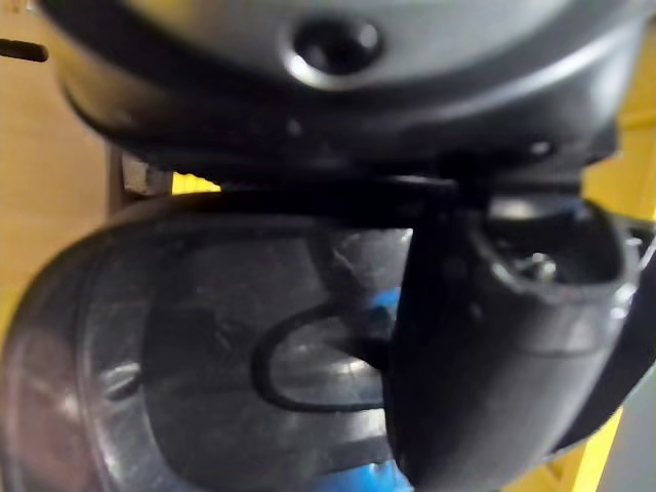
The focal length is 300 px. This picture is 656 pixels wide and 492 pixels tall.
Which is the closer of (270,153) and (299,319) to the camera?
(270,153)

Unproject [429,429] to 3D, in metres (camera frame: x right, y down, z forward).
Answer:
(0.020, 0.037, 0.069)

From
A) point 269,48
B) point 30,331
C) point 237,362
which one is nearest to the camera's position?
point 269,48

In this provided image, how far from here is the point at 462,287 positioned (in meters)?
0.054

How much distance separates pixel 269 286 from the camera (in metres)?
0.085

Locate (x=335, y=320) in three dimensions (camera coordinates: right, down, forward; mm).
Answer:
(-2, 17, 92)

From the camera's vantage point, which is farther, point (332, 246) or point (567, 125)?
point (332, 246)

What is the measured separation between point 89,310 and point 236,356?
3.7cm

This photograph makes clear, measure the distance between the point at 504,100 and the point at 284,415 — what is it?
9.7cm

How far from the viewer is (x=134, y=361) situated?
0.082m

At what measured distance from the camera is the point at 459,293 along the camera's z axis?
0.055 m

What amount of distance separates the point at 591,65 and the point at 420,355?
0.057m

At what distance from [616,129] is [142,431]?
0.420 feet

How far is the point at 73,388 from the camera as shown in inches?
2.93

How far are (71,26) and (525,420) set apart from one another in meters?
0.096

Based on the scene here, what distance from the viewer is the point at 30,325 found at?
0.066 metres

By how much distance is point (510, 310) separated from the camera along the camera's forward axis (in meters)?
0.048

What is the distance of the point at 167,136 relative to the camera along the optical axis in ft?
0.178

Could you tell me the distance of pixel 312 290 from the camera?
0.287 feet

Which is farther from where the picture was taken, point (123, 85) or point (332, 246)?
point (332, 246)

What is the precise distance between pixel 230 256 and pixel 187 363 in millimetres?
33

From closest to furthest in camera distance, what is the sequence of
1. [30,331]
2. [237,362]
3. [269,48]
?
[269,48]
[30,331]
[237,362]

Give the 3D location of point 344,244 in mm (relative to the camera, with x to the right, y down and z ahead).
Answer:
(1, -5, 83)
